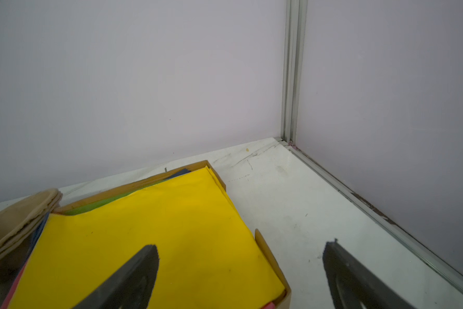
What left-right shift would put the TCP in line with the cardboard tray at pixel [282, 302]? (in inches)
1.2 in to the right
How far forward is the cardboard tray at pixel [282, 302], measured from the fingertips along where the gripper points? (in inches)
approx. 0.2 in
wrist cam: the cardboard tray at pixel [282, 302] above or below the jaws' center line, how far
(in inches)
2.2 in down
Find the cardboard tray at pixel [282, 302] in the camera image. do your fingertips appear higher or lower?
higher
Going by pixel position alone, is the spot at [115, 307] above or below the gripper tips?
below
